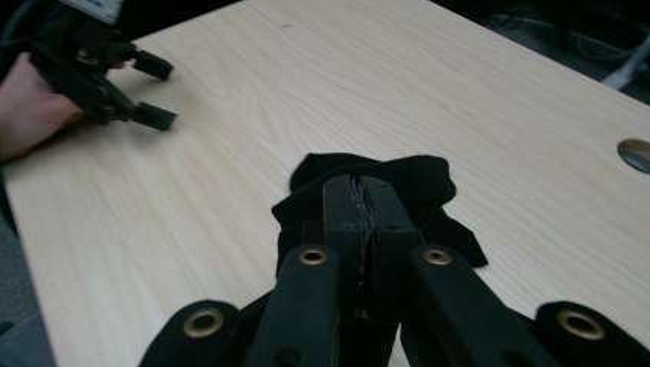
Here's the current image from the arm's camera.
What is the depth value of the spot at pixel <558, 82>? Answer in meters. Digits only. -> 0.407
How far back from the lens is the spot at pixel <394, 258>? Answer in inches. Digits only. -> 3.1
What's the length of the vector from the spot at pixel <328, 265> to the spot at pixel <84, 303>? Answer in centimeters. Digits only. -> 27.7
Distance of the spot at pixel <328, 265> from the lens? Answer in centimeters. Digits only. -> 7.0
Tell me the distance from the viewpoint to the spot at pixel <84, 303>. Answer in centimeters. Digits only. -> 25.9
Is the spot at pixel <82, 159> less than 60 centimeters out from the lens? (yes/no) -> yes
